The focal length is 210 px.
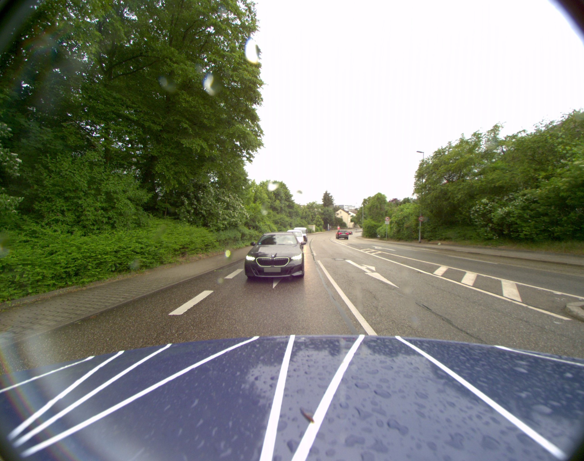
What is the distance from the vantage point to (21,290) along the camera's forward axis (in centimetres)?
425

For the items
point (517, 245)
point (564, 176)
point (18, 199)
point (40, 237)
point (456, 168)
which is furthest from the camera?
point (456, 168)

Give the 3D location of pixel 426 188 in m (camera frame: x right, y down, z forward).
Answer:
(13.12, -4.40, 20.19)

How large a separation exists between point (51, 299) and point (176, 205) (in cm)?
1070

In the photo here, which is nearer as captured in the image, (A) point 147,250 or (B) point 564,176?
(A) point 147,250

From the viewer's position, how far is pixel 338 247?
18991 millimetres

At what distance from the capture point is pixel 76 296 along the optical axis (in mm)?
5064

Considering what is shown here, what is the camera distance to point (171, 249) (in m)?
8.37

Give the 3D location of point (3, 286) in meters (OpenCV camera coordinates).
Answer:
(-5.75, 1.07, 4.06)

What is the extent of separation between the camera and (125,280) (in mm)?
6346

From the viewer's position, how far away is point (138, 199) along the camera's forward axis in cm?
756

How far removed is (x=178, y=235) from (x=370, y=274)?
8.43 meters

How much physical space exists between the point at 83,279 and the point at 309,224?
73.5m

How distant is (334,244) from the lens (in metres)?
22.5

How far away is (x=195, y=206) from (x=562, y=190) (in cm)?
1909

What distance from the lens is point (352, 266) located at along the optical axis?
30.1 ft

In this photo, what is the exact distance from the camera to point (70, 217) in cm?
585

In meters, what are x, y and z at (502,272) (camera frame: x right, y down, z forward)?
(8.02, 1.52, 7.86)

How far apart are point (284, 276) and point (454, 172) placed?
19420 mm

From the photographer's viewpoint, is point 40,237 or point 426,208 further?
point 426,208

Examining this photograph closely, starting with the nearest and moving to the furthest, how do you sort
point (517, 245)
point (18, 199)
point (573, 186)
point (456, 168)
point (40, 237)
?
point (40, 237)
point (18, 199)
point (573, 186)
point (517, 245)
point (456, 168)

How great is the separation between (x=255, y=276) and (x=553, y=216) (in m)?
16.6
